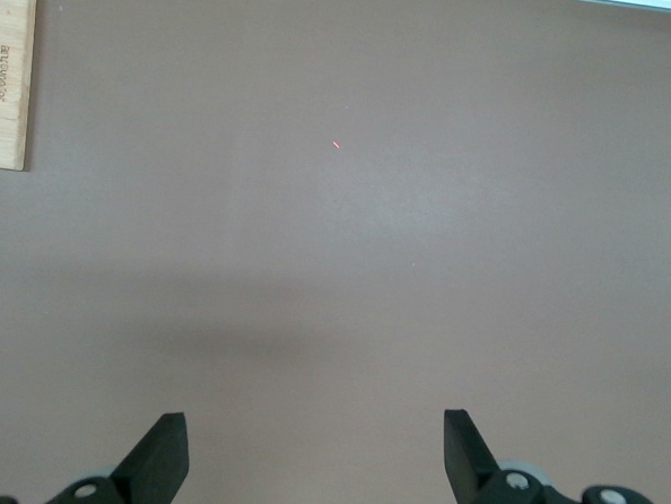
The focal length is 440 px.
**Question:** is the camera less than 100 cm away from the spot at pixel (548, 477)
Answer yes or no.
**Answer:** yes

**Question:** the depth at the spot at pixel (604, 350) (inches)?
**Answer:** approx. 24 in

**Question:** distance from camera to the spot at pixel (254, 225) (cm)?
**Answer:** approx. 60 cm

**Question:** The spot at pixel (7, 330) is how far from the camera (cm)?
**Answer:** approx. 60 cm

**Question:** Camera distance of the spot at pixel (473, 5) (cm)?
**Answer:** approx. 59 cm

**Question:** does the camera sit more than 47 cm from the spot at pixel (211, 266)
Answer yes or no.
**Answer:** yes

